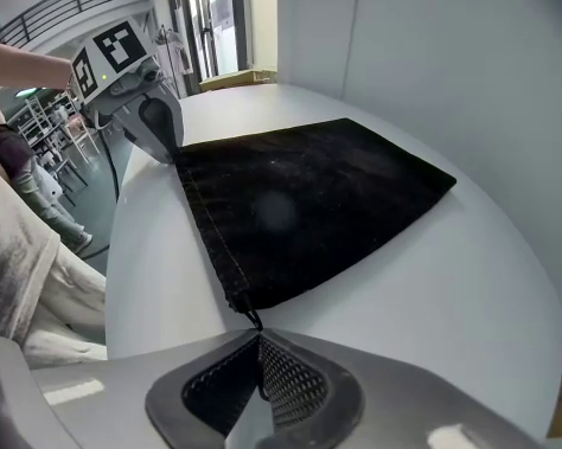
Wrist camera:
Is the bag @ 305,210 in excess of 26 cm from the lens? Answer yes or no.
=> No.
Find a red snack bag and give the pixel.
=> No red snack bag in view.
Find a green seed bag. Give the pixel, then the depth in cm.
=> Green seed bag not visible.
